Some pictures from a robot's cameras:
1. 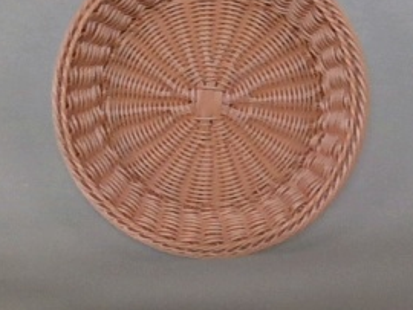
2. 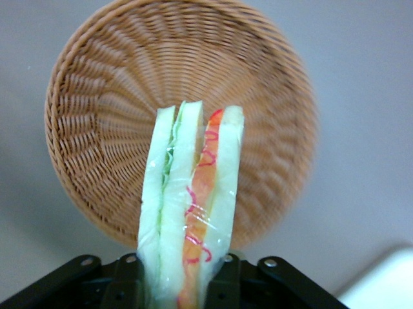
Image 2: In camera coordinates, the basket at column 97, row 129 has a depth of 0.315 meters.
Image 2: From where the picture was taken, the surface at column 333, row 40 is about 0.286 meters away.
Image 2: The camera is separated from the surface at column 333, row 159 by 0.316 meters.
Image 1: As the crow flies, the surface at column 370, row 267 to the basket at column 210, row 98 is 0.245 meters.
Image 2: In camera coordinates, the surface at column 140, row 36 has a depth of 0.278 meters.
